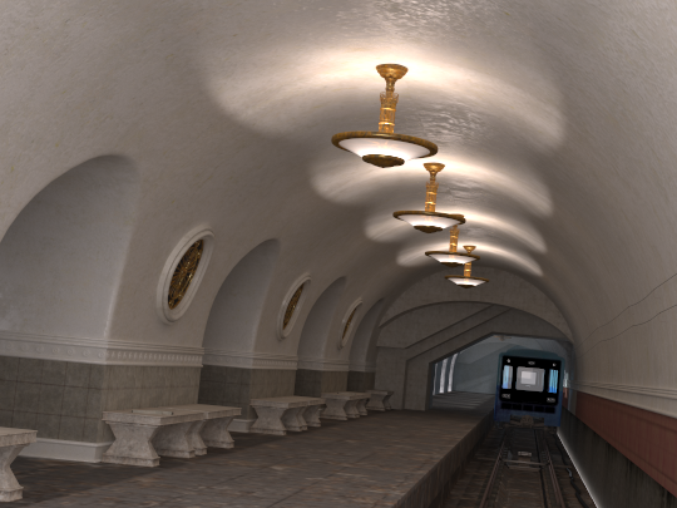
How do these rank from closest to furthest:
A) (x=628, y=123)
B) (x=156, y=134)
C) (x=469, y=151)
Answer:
(x=628, y=123) < (x=156, y=134) < (x=469, y=151)

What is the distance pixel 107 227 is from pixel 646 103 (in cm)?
592

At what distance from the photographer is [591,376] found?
76.1 feet

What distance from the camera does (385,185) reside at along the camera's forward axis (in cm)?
1656

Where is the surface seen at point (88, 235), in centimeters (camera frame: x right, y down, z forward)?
(-248, -19, 1132)

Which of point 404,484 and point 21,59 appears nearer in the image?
point 21,59

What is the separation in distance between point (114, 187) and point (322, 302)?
40.6ft

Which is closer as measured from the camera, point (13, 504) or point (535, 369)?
point (13, 504)

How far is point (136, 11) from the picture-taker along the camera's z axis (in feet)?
26.5

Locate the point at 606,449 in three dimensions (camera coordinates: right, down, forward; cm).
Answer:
(466, 341, 1902)

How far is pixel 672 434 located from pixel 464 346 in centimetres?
2261

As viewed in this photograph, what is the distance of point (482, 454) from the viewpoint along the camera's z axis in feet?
99.6

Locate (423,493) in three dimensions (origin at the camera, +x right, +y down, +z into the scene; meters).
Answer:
(0.97, 2.75, 12.70)

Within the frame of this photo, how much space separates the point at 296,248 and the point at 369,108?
5431mm

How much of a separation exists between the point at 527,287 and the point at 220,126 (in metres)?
19.2

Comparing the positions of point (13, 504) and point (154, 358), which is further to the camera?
point (154, 358)

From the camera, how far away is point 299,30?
9.37 meters

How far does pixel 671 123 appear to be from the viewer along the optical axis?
6975mm

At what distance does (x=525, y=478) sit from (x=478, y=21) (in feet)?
61.9

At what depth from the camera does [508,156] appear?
13.2m

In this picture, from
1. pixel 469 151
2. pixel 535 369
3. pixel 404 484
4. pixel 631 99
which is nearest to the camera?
pixel 631 99

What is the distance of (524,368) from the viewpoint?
117 feet

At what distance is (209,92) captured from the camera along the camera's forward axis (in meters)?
10.1
